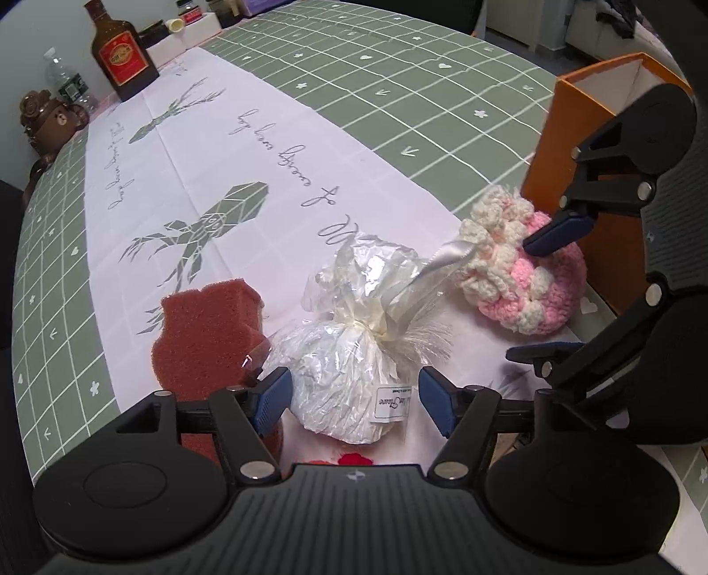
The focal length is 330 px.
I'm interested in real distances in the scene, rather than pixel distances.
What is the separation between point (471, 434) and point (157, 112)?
563 mm

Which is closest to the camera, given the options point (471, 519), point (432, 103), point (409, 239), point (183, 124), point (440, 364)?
point (471, 519)

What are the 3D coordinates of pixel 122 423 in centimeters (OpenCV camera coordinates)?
(-6.4, 3.5, 6.9)

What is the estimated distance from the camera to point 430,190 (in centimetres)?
24.5

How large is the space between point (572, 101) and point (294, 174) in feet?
0.73

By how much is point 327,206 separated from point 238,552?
0.784 ft

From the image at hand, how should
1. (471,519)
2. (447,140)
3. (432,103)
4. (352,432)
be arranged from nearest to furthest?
1. (471,519)
2. (352,432)
3. (447,140)
4. (432,103)

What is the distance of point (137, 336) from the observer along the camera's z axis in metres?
0.23

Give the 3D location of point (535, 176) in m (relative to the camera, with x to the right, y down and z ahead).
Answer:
(0.121, -0.080, 0.188)

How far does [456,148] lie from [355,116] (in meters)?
0.11

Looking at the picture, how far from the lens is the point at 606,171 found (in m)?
0.11

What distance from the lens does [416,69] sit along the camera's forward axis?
0.33m

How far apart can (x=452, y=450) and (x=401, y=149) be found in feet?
0.85

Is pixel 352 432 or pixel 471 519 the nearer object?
pixel 471 519

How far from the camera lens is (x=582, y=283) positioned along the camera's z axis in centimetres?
17.3

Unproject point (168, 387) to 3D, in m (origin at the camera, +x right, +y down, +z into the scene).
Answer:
(-0.112, 0.056, 0.170)

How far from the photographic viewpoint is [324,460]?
17.4 centimetres

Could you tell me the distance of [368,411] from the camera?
0.14 metres

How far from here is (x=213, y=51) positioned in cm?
47.0

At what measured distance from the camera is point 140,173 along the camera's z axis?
1.052 feet

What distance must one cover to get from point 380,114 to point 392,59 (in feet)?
0.45

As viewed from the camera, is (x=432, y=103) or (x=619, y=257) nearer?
(x=619, y=257)

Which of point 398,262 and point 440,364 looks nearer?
point 398,262
